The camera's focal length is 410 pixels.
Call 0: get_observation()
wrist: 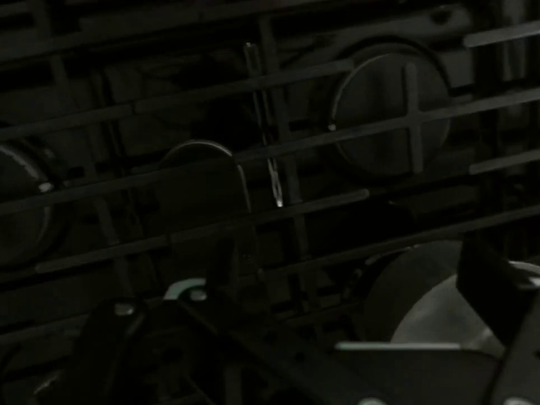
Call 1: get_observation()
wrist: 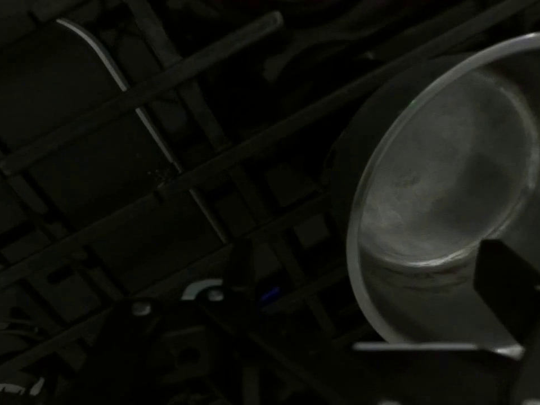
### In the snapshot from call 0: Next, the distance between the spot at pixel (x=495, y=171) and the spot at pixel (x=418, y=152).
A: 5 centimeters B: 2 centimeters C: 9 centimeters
C

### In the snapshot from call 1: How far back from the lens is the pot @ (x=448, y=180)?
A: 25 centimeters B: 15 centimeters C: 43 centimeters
A

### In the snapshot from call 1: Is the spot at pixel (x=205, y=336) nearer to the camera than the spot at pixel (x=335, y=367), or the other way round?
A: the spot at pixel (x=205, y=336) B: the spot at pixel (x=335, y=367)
B

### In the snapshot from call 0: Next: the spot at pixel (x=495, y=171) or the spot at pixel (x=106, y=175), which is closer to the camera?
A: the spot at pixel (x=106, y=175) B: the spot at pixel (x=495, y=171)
A

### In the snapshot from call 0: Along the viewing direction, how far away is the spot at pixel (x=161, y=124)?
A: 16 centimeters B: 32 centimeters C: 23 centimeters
B

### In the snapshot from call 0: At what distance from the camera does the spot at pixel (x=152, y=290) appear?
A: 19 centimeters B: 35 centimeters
B

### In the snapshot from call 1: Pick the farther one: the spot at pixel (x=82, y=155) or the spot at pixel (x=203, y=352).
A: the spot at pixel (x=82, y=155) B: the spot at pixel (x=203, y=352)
A

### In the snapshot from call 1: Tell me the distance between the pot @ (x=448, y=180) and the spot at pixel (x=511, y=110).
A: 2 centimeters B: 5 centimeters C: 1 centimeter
B

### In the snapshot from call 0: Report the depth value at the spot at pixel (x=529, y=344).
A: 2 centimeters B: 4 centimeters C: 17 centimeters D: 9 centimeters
D

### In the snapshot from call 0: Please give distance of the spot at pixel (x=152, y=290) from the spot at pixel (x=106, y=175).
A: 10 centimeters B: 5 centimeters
A

